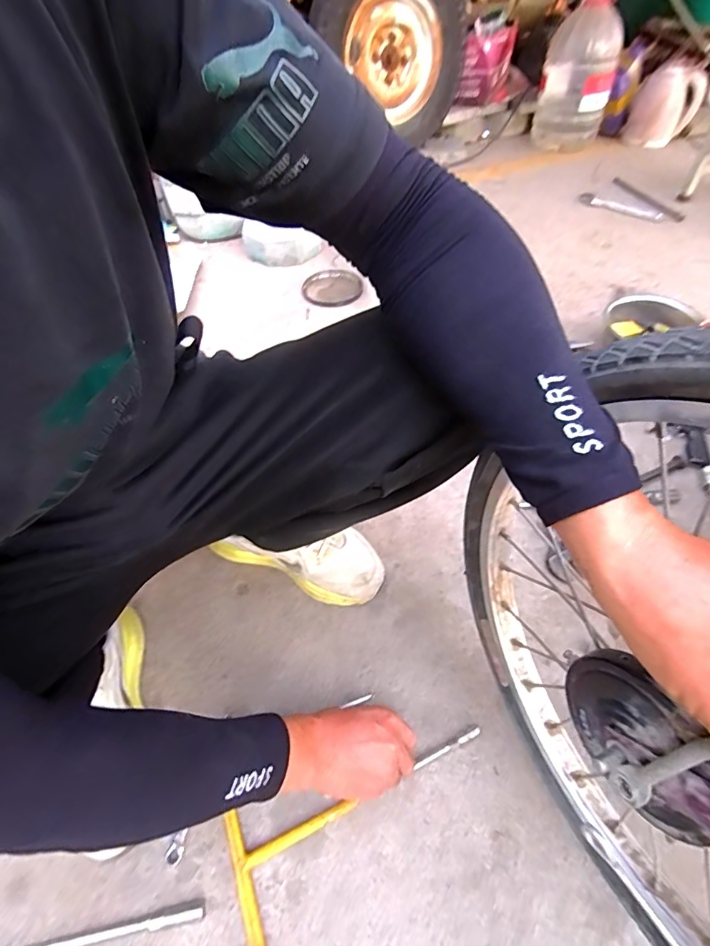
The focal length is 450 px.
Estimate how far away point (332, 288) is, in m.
1.121
